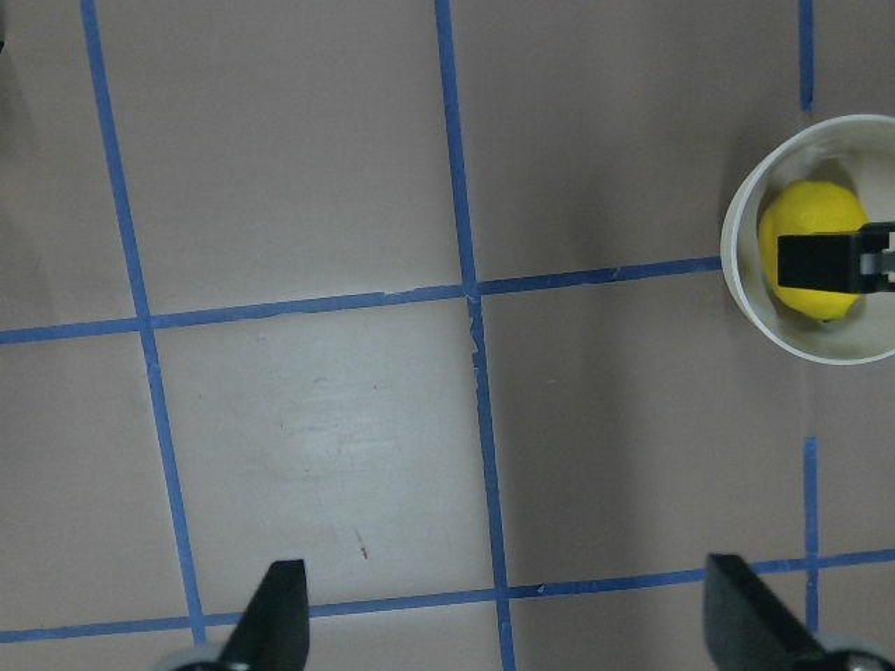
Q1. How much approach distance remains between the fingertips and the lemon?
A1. The lemon: 0.263 m.

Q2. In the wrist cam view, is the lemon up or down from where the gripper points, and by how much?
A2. 0.112 m up in the wrist view.

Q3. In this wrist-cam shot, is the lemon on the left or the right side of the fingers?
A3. Easy: right.

